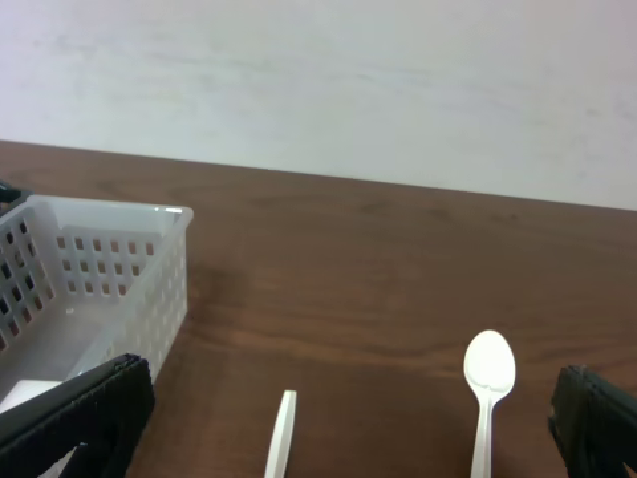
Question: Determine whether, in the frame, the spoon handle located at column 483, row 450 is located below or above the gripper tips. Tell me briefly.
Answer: In the frame, the spoon handle located at column 483, row 450 is below the gripper tips.

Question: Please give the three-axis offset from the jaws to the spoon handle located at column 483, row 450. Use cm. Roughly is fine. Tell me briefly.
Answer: Travel 8 cm right, 17 cm down and 12 cm forward.

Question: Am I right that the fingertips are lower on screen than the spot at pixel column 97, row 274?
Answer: Yep.

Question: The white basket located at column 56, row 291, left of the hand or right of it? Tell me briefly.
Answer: The answer is left.

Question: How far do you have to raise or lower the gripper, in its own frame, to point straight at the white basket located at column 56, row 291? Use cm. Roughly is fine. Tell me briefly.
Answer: Shift 11 cm down.

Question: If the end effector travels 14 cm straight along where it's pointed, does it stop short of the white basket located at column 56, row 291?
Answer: yep

